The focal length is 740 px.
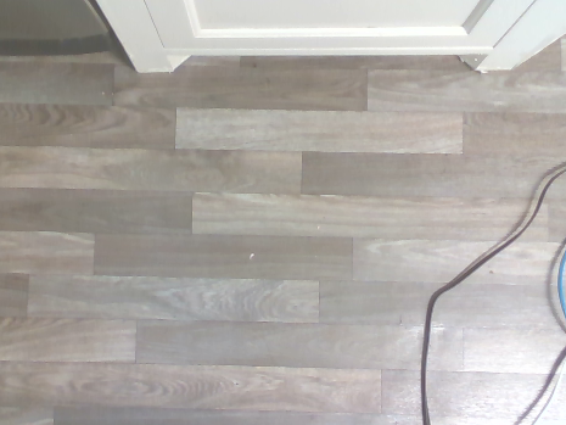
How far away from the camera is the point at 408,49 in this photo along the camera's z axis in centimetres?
103.5

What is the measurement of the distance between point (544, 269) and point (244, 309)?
45.2cm

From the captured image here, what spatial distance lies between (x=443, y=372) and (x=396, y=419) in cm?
9.9

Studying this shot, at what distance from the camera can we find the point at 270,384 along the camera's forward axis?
110.0 centimetres

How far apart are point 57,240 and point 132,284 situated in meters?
0.132

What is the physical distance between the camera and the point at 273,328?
1107mm

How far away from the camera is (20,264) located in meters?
1.106

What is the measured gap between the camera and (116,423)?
1090 mm

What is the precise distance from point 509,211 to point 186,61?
539 mm

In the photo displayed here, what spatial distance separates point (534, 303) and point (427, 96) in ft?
1.142

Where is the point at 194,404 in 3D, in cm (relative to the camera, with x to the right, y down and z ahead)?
(-13.2, 28.7, 109.4)

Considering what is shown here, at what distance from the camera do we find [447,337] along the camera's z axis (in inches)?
43.81

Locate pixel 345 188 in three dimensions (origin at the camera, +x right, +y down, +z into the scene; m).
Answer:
(0.094, -0.037, 1.128)

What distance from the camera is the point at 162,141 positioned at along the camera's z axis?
3.693 feet

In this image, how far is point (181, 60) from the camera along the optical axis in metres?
1.121

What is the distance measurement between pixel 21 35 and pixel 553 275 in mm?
833

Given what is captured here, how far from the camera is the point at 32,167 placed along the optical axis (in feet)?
3.670

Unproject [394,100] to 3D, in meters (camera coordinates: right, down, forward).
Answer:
(0.170, -0.171, 1.138)
